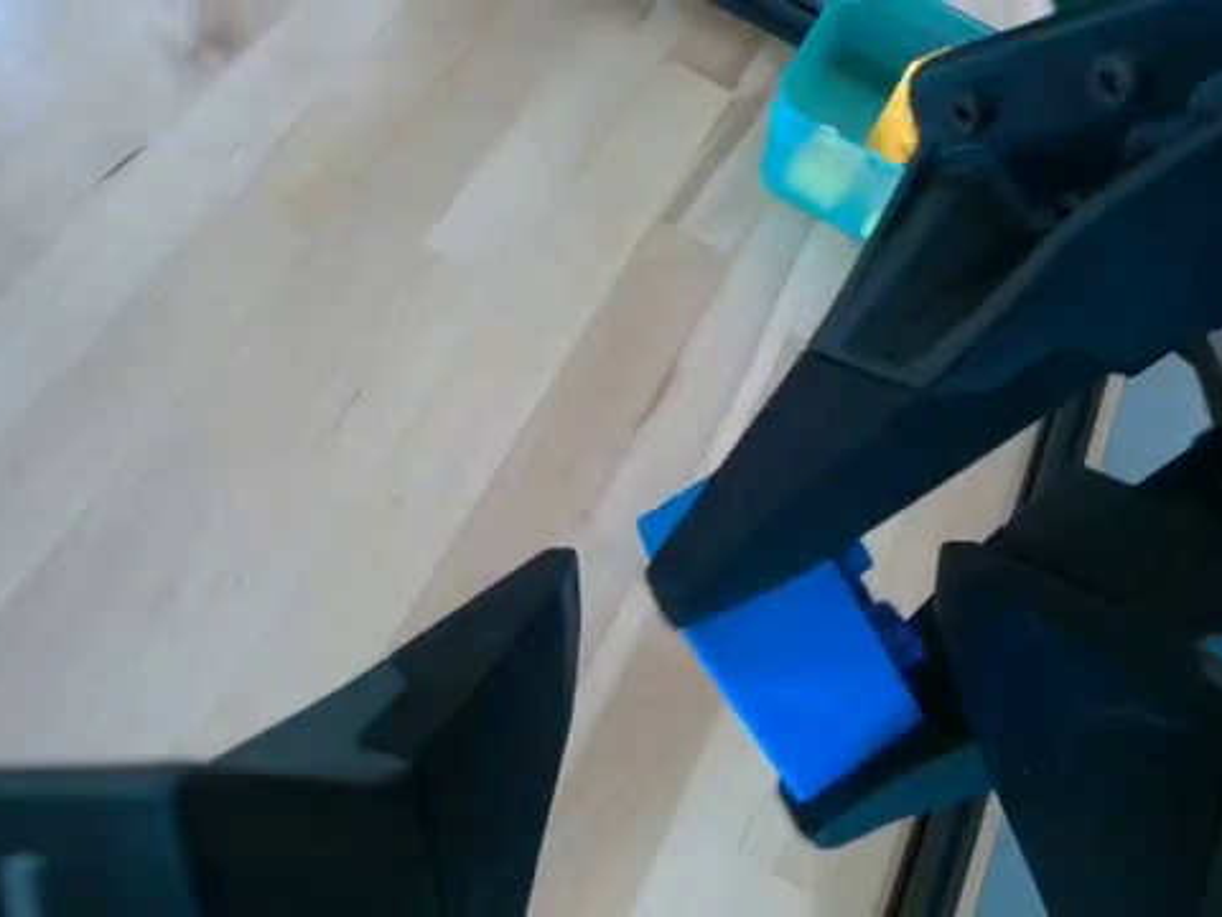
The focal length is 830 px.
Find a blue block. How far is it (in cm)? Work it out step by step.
Position in the image: (798, 661)
Opposite edges: (743, 717), (904, 624)
Span in the image = √((904 - 743)² + (717 - 624)²) = 186 px
Actual span ≈ 2.3 cm
Depth = focal length · actual span / span in the image = 830 · 2.3 / 186 = 10.3 cm
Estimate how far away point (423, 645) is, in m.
0.077
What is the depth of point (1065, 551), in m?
0.111
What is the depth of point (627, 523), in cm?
39.0
